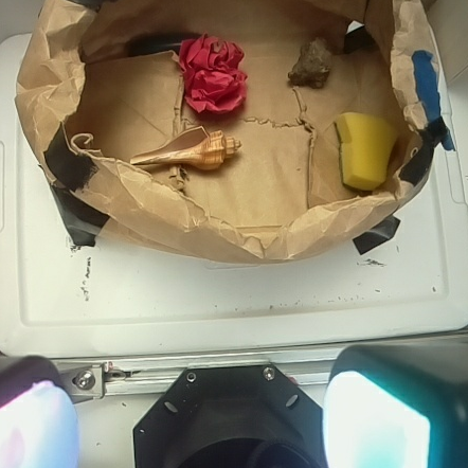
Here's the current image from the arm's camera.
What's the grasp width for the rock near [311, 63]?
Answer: Roughly 0.027 meters.
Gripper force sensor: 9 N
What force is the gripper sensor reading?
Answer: 9 N
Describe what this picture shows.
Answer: A gripper faces an open brown paper bag on a white plastic surface, with a shell, a crumpled red item, a brown lump and a yellow sponge inside the bag.
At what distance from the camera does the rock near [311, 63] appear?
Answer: Roughly 0.272 meters.
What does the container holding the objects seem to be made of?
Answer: It seems to be made of brown paper.
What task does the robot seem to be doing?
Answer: It seems to be getting ready to pick up small objects from a paper bag.
